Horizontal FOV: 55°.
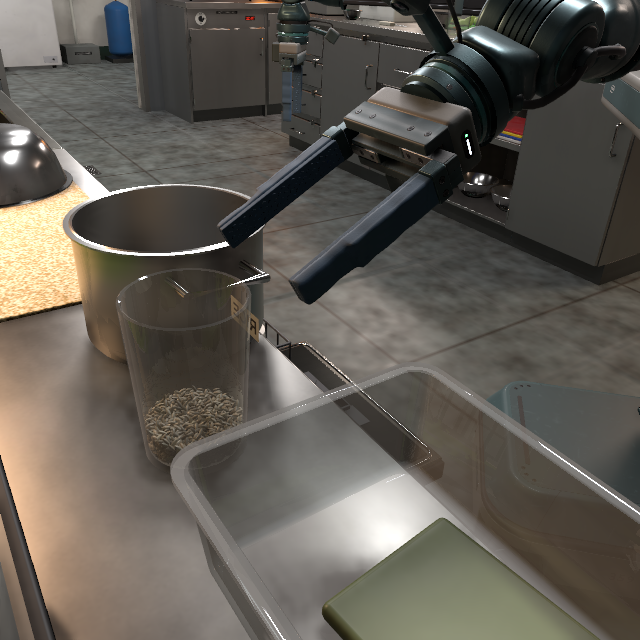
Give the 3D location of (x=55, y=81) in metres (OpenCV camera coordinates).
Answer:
(-2.758, -2.487, 6.410)

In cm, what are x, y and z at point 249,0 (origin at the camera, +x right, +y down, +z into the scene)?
(-56.6, -256.3, 493.1)

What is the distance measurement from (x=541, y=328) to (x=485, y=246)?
777mm

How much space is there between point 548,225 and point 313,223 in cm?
113.9

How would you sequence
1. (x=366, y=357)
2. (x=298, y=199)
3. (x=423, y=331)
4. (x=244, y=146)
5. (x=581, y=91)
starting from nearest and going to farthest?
(x=366, y=357) < (x=423, y=331) < (x=581, y=91) < (x=298, y=199) < (x=244, y=146)

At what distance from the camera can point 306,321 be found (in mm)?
2294

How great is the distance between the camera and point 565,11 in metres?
0.383

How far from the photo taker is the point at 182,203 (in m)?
0.673

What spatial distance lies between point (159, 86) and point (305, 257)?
10.807ft

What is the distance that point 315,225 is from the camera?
123.71 inches

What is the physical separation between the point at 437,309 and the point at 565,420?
1.030 metres

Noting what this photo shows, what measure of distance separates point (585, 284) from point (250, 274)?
241.1 centimetres

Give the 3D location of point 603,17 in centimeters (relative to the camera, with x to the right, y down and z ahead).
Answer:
(18.4, -19.6, 39.9)

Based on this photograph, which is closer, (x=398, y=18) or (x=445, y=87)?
(x=445, y=87)

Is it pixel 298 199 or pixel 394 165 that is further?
pixel 298 199

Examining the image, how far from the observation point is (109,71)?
279.29 inches

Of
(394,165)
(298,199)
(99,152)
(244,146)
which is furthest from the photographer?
(244,146)

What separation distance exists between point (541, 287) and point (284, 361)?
225.4 centimetres

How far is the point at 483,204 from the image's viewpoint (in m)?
3.172

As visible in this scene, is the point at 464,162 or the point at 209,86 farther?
the point at 209,86

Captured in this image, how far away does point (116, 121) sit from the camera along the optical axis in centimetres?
495.9

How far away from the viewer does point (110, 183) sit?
360.1 centimetres

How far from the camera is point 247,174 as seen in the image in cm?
385.3
